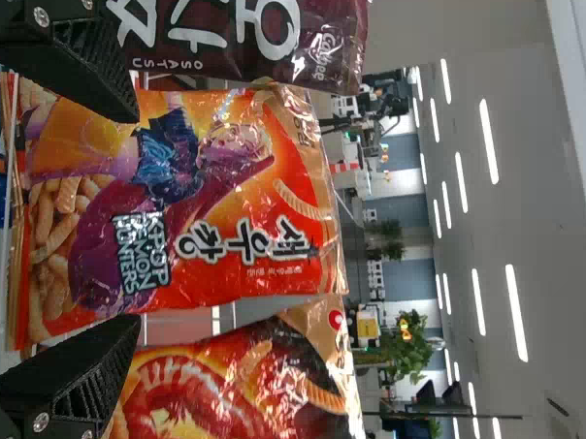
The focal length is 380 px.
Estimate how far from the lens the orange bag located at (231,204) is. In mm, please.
255

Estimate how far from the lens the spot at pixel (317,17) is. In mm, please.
277

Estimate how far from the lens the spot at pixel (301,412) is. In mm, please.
232

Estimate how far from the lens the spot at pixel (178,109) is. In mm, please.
264

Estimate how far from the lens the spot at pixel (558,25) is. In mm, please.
259

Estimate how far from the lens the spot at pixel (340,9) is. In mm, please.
280

